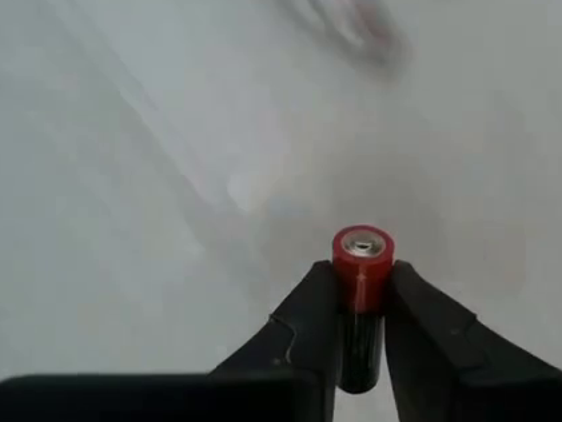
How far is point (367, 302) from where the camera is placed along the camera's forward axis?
9.2cm

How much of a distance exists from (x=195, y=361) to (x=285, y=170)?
8.8 centimetres

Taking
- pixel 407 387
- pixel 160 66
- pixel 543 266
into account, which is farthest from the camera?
pixel 160 66

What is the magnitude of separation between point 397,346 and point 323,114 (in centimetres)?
10.2

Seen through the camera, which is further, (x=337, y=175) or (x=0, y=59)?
(x=0, y=59)

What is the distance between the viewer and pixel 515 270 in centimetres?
15.3

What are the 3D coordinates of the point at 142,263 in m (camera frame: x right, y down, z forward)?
(-0.058, 0.022, 0.187)

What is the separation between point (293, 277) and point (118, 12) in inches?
5.06

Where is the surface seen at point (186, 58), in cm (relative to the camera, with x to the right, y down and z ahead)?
(-3.7, -6.1, 17.5)

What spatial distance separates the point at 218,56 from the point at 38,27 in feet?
0.266

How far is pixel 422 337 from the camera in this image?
70 mm

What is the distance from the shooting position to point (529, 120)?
14.7 centimetres

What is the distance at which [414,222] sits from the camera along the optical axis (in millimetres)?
160

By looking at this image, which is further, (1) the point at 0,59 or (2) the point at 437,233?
(1) the point at 0,59

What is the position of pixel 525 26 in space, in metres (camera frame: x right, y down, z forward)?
(0.087, -0.066, 0.145)

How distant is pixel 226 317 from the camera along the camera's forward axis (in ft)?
0.592

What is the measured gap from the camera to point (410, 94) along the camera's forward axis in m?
0.156

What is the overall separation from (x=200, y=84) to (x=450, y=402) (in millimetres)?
149

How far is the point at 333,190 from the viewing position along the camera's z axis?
0.166 m

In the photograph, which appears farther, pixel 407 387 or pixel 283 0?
pixel 283 0

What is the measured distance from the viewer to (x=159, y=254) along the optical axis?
0.185 m

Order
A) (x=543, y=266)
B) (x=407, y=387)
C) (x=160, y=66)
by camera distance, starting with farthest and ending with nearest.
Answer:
(x=160, y=66), (x=543, y=266), (x=407, y=387)

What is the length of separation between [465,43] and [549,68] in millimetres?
31
